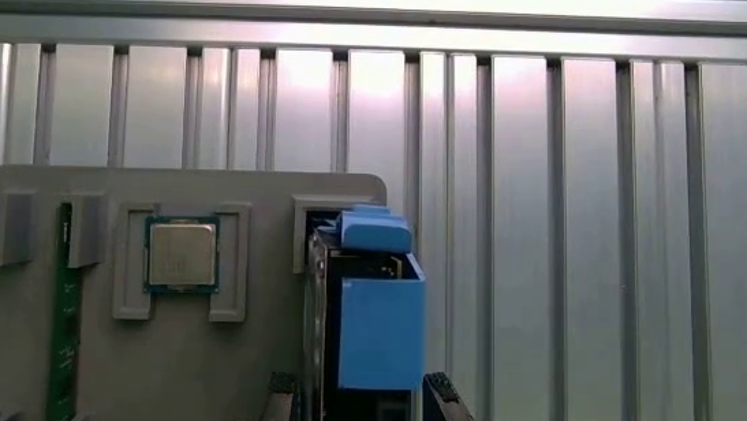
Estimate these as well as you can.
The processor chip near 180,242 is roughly 3 centimeters across.
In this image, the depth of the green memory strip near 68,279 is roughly 26 centimeters.
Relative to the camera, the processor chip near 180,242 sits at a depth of 26 centimeters.
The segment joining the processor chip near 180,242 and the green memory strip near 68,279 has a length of 6 centimeters.
